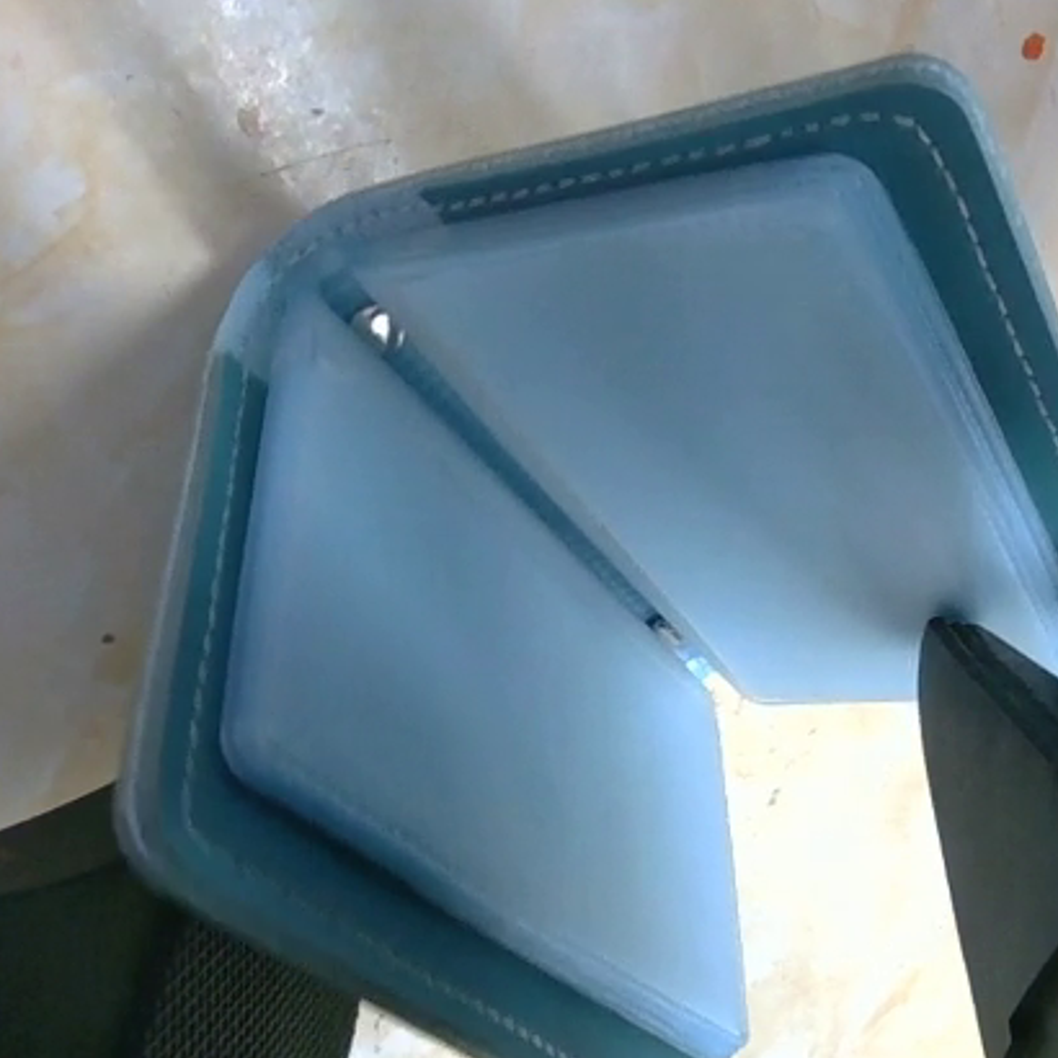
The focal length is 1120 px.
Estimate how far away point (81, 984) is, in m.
0.060
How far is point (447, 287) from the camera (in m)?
0.114
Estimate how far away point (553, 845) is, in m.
0.118
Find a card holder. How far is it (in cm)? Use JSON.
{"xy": [643, 432], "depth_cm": 12.8}
